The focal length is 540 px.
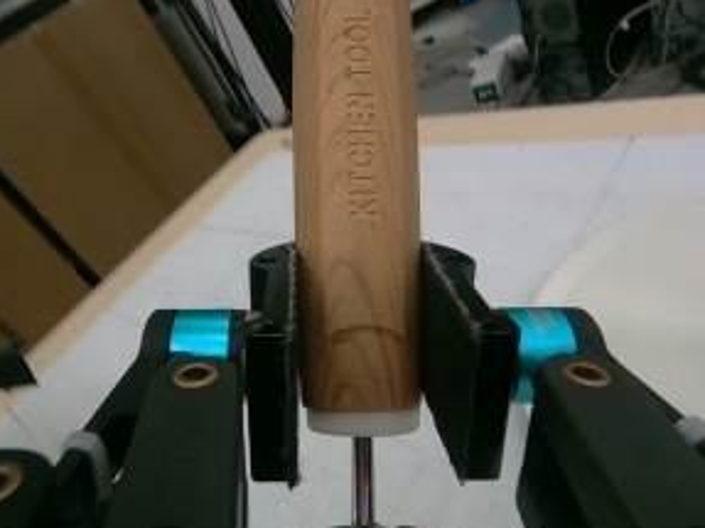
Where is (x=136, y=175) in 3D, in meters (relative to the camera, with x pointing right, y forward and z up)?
(-0.800, 1.911, 0.327)

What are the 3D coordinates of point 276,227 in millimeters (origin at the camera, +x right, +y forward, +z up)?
(-71, 491, 34)

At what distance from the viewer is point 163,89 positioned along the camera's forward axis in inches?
76.44

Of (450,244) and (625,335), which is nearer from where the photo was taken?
(625,335)

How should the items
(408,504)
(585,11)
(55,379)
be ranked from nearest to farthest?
(408,504)
(55,379)
(585,11)

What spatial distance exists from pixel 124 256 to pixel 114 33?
78.8 cm

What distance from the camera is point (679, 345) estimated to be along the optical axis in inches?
9.44

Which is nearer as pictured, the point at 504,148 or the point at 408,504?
the point at 408,504

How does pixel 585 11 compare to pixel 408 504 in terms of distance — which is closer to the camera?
pixel 408 504

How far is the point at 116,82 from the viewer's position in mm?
1814

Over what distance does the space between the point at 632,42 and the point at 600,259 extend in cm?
154.7

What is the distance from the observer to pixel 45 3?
179.5cm

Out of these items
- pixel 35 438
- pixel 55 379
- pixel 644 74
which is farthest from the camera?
pixel 644 74

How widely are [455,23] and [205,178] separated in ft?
4.508

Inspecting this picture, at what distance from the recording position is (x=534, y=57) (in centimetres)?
158.6

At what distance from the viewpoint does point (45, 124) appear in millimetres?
1669

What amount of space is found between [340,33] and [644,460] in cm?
7.4

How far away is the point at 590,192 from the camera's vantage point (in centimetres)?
35.1

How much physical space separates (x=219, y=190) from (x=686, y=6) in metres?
1.411

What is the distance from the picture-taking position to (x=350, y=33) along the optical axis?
3.49 inches

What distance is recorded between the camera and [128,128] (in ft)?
6.127

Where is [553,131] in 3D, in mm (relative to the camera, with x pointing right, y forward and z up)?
(151, 420, 100)

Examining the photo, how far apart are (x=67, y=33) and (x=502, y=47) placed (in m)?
1.456
